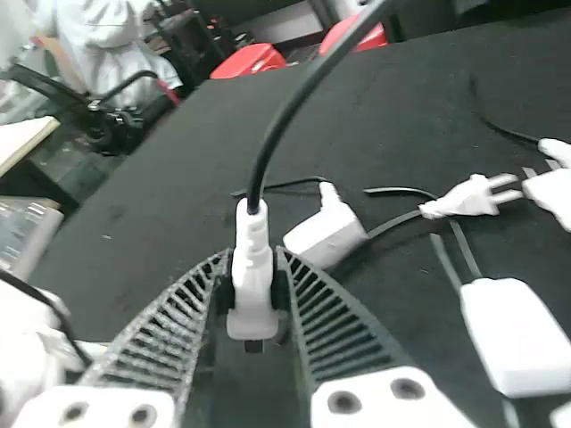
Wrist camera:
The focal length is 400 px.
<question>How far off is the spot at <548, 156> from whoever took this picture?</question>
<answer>The spot at <548, 156> sits about 10.0 inches away.</answer>
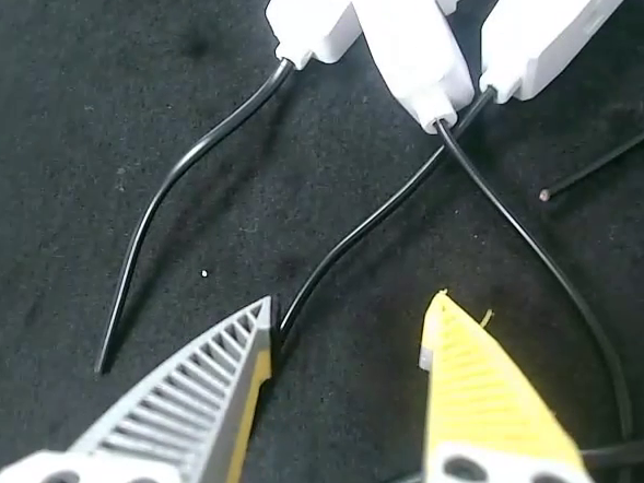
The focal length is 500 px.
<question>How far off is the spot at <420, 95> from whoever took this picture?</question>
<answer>The spot at <420, 95> sits about 5.6 inches away.</answer>
